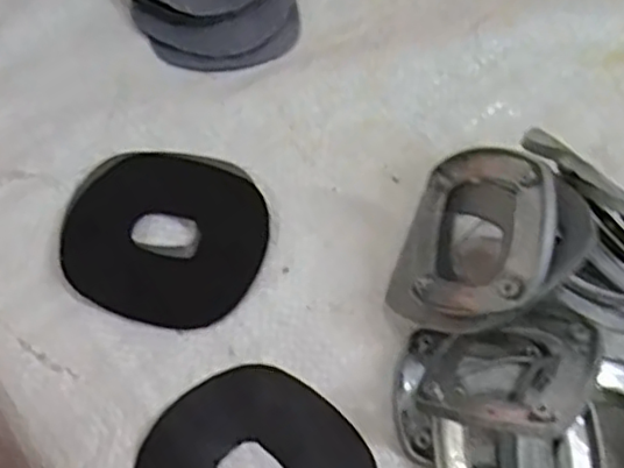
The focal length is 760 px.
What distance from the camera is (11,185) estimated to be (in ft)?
1.070

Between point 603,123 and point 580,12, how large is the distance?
6.5 centimetres

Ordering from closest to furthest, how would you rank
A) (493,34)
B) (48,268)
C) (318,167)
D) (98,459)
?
1. (98,459)
2. (48,268)
3. (318,167)
4. (493,34)

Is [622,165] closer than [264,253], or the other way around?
[264,253]

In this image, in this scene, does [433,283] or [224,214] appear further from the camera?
[224,214]

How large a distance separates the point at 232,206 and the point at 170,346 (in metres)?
0.068

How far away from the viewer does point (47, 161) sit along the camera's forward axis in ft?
1.096

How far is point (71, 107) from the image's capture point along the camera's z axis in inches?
13.83

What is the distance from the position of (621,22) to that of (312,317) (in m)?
0.222

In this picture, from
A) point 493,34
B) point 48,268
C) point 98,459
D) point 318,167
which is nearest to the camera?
point 98,459

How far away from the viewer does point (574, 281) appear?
273 mm

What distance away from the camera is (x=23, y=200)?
32.4cm

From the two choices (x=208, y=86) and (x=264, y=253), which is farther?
(x=208, y=86)

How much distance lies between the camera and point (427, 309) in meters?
0.283

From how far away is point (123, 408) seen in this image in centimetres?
28.0

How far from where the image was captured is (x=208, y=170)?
335 millimetres

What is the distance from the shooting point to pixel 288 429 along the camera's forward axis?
0.281 metres

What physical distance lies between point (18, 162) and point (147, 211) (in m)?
0.065

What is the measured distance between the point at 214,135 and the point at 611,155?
18.3 centimetres

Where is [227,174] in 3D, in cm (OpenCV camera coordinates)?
(-3.8, -2.7, 33.6)

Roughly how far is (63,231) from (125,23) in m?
0.124

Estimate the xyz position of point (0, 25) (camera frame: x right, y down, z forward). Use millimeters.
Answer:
(-158, -106, 378)

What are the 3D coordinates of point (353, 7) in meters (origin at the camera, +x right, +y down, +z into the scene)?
(0.021, -0.117, 0.390)
